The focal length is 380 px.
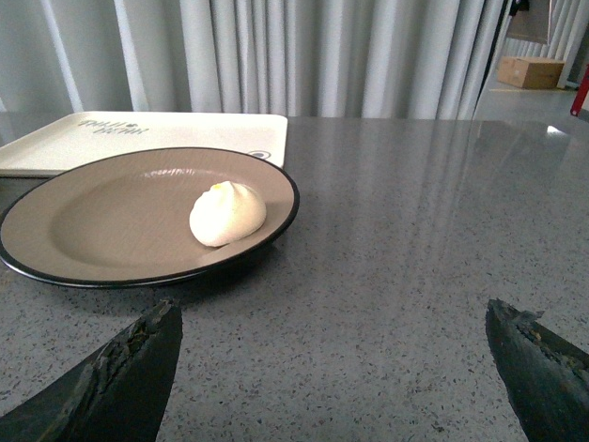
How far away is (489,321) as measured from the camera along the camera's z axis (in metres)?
0.099

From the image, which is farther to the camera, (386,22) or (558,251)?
(386,22)

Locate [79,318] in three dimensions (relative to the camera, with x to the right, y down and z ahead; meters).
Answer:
(-0.145, 0.066, 0.249)

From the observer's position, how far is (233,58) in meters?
0.668

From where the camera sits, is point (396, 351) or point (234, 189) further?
point (234, 189)

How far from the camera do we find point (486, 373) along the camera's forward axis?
0.218 metres

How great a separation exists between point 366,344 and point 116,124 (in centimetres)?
58.4

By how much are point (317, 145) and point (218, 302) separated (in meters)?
0.364

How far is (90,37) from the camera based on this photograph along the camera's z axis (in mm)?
663

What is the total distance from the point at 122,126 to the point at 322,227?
17.43 inches

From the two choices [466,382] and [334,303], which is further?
[334,303]

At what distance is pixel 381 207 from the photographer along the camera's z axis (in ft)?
1.306

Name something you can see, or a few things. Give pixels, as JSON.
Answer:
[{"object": "cardboard box", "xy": [531, 72]}]

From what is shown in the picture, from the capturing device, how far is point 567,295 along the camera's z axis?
280mm

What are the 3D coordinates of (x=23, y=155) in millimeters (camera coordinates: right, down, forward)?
(-376, -91, 517)

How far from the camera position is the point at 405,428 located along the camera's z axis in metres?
0.187

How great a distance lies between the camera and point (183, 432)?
0.603 ft

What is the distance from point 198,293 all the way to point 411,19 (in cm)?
63.4
